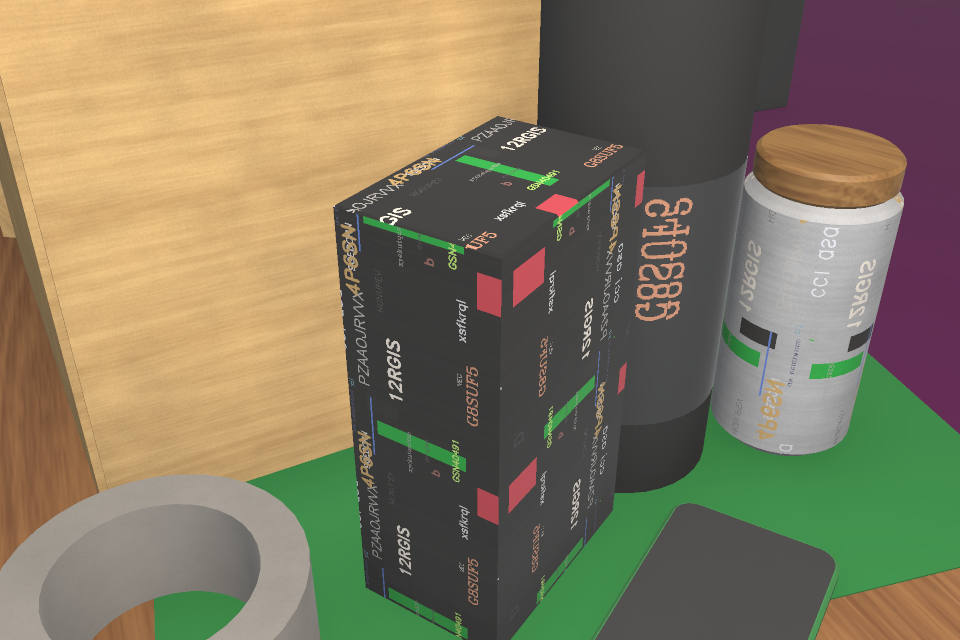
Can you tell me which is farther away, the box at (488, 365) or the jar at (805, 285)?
the jar
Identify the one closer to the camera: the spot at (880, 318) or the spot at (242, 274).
the spot at (242, 274)
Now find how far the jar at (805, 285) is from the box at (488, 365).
approx. 18.3 cm
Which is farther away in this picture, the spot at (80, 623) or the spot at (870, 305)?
the spot at (870, 305)
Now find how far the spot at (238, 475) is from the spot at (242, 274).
approx. 10.5 cm
